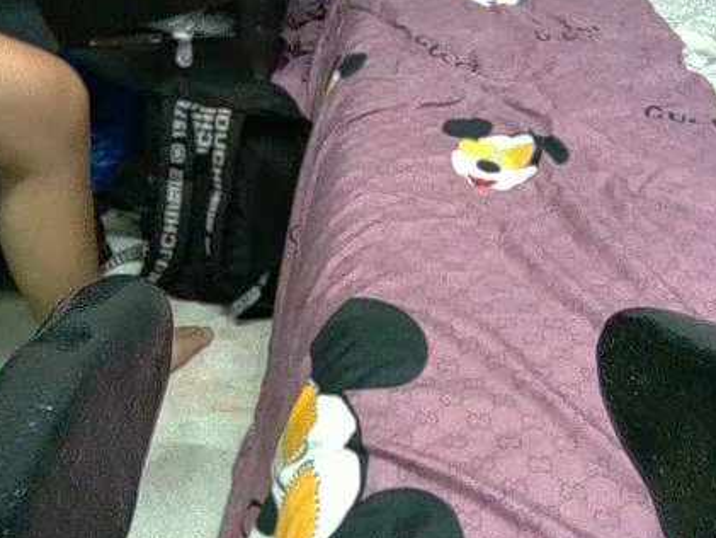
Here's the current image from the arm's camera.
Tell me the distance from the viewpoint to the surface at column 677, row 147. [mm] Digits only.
732
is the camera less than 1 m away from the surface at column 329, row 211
yes
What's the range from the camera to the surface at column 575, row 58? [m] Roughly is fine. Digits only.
0.90
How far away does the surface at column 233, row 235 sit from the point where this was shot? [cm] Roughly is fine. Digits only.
110
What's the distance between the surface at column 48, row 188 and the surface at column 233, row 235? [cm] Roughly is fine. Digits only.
35
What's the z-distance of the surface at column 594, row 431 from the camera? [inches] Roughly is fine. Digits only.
18
